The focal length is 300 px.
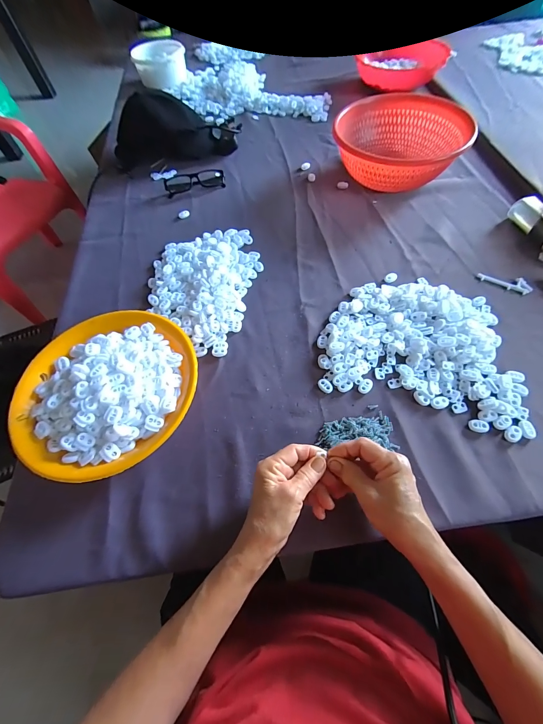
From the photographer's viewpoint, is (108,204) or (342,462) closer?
(342,462)

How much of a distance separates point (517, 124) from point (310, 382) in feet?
2.839

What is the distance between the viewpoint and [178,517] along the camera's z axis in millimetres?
345

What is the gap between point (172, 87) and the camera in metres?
0.990

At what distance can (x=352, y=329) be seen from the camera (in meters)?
0.449

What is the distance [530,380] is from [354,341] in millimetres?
237

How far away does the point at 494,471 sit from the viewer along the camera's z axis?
1.173ft

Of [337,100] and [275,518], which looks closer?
[275,518]

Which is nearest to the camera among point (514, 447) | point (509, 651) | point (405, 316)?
point (509, 651)

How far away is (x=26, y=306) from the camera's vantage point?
1177mm

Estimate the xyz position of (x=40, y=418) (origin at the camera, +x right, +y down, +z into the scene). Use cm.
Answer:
(-30.1, 7.4, 39.1)

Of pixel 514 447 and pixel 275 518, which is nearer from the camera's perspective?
pixel 275 518

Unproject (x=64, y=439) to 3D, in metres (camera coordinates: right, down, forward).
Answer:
(-0.249, 0.094, 0.361)

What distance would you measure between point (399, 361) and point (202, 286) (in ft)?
1.107

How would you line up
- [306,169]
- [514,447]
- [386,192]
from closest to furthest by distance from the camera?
[514,447]
[386,192]
[306,169]

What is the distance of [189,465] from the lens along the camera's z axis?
379 mm

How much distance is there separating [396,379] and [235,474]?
0.820 ft

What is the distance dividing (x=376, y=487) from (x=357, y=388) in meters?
0.154

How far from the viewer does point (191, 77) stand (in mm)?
1026

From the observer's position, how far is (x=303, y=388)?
42.1 cm

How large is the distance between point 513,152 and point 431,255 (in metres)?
0.399

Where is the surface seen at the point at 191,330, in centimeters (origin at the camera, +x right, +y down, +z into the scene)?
(-12.5, -4.9, 46.9)

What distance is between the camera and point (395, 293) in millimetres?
480
